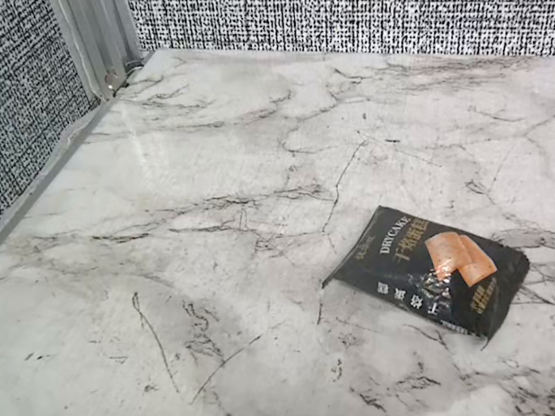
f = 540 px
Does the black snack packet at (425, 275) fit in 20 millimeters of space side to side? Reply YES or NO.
NO.
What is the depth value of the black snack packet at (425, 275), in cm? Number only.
22.8
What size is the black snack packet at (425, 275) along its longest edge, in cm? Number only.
7.0
